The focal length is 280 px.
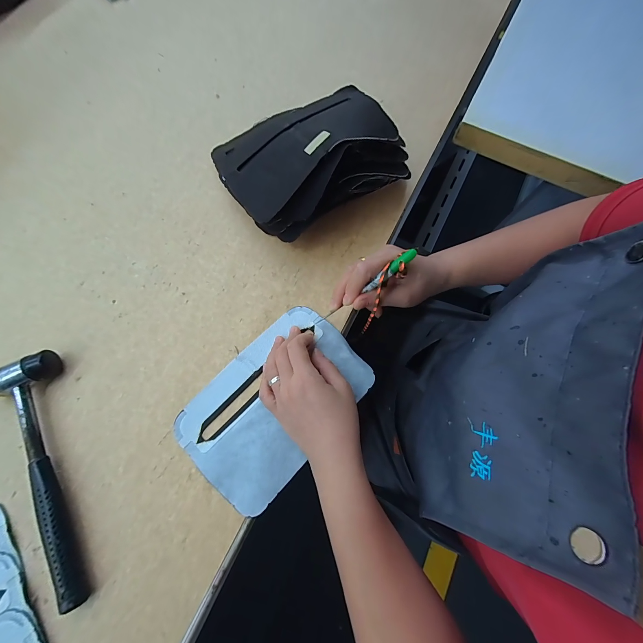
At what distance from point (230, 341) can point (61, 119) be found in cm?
40.9

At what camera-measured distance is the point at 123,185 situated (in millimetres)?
369

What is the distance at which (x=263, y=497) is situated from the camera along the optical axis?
0.271 m

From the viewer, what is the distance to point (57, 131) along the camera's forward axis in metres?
0.384

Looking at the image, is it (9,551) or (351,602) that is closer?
(351,602)

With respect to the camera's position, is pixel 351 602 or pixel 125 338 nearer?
pixel 351 602

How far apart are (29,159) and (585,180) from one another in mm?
758

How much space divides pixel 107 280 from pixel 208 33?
42.5 centimetres

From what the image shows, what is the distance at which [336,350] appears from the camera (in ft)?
1.018

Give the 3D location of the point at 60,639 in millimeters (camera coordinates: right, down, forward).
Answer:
(-229, 278, 243)

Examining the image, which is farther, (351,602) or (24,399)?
(24,399)

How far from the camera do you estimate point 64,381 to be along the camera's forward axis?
30.4 cm

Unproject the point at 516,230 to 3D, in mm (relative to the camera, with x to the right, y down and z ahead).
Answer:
(217, -101, 308)

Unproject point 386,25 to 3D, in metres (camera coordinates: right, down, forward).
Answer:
(0.102, -0.464, 0.434)

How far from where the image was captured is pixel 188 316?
326 millimetres

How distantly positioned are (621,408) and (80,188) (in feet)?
1.860

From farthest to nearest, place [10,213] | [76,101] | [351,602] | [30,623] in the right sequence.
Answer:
[76,101] > [10,213] > [30,623] > [351,602]

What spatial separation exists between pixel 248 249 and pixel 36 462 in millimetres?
302

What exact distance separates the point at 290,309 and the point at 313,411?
128mm

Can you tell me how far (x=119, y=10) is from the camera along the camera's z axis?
0.451 metres

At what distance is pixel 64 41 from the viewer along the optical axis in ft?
1.400

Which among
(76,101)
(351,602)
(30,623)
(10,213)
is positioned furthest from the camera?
(76,101)

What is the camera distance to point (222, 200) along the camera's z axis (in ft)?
1.206
